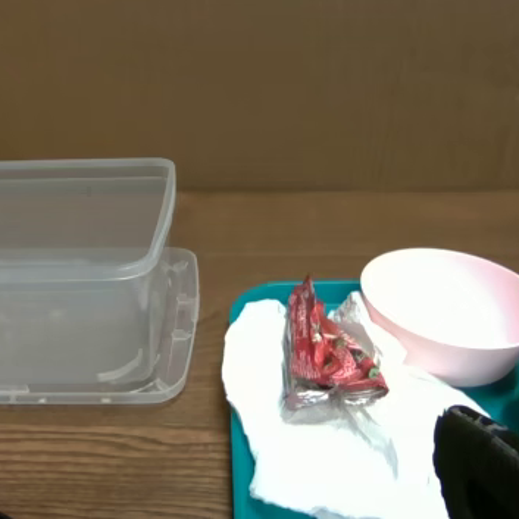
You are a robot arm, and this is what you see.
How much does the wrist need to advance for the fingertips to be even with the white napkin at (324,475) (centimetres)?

10.3cm.

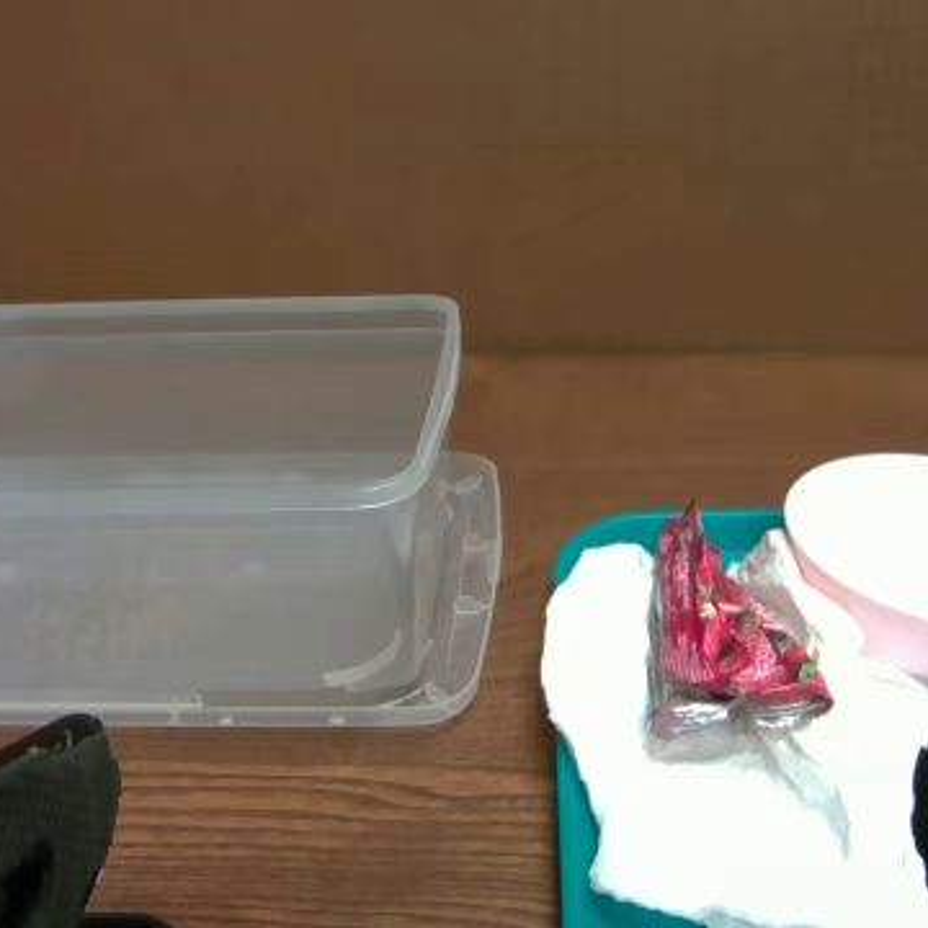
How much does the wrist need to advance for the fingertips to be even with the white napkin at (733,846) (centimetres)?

10.5cm.

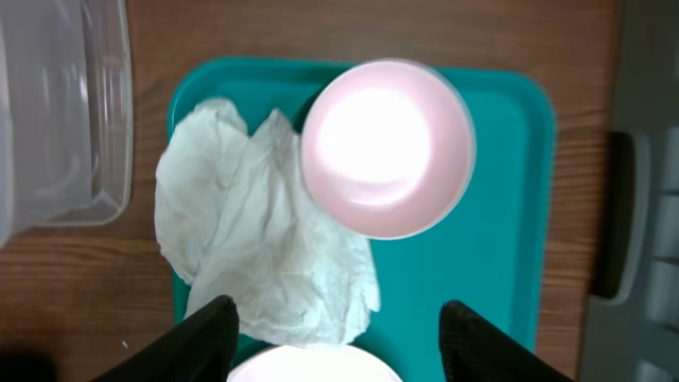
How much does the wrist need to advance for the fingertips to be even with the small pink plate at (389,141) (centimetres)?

19.1cm.

